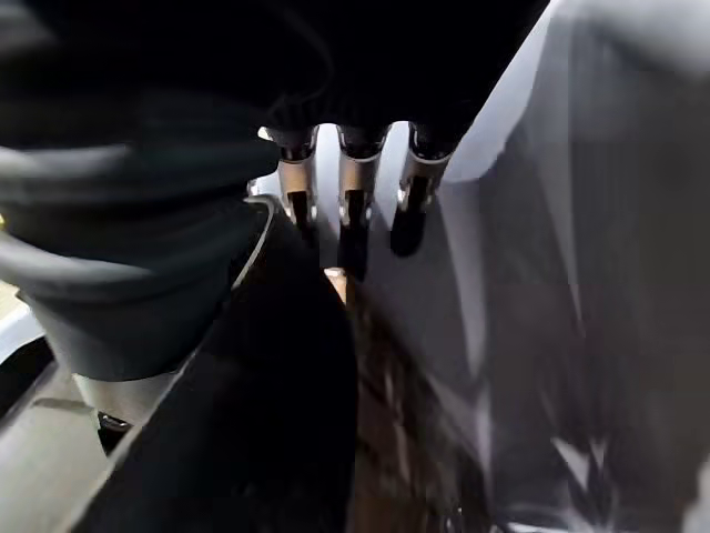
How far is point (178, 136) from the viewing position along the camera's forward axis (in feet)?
0.167

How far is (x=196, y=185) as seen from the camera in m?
0.057

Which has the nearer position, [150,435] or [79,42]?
[79,42]

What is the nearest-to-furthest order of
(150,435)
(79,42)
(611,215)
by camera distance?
(79,42) → (150,435) → (611,215)

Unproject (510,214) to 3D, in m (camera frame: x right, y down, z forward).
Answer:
(0.081, -0.033, 0.164)

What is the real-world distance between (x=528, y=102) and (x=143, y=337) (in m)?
0.162

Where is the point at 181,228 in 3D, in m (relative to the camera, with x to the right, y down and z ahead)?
(-0.027, -0.010, 0.061)

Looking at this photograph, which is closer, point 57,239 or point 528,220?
point 57,239

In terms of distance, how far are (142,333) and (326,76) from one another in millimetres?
58

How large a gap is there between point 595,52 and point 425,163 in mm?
79

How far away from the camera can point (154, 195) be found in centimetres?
5.3

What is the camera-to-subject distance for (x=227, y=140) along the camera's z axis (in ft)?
0.190

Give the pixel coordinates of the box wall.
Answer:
[577,222]

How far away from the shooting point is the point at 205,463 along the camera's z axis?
0.224 ft

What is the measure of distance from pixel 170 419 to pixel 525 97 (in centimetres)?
16.6

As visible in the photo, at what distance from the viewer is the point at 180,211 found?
58mm

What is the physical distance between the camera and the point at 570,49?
13.0 cm

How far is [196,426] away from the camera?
67mm
